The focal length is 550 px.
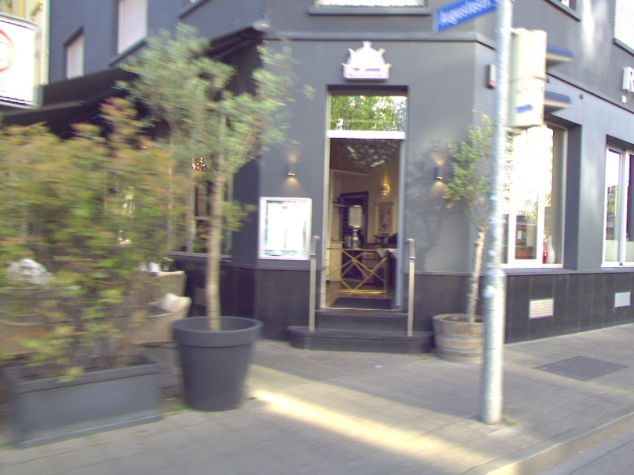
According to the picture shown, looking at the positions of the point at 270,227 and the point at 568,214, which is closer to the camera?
the point at 270,227

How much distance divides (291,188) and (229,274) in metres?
1.67

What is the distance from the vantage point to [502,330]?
294 inches

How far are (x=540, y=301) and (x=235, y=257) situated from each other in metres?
4.72

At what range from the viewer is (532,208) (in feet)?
31.7

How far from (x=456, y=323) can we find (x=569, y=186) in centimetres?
423

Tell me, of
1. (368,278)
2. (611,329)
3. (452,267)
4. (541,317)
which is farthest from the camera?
(368,278)

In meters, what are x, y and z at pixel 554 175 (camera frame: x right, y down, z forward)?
(4.14, -1.04, 9.41)

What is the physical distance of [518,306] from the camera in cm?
763

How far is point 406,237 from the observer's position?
719cm

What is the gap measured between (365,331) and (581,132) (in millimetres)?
5153

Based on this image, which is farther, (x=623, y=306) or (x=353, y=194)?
(x=353, y=194)

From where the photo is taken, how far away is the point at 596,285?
30.1 ft

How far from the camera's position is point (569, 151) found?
9081mm

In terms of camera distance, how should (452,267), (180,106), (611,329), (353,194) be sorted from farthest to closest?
(353,194)
(611,329)
(452,267)
(180,106)

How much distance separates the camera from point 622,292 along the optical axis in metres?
10.0

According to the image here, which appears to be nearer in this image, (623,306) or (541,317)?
(541,317)

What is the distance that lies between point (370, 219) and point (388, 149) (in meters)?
3.77

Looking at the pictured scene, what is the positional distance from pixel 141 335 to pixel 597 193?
25.6 ft

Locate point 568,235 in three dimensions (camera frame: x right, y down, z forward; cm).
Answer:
(426, -3, 908)

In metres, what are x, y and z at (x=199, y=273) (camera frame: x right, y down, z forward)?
(-1.83, 0.55, 8.70)

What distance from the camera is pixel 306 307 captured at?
7.19 meters

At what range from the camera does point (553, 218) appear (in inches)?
372
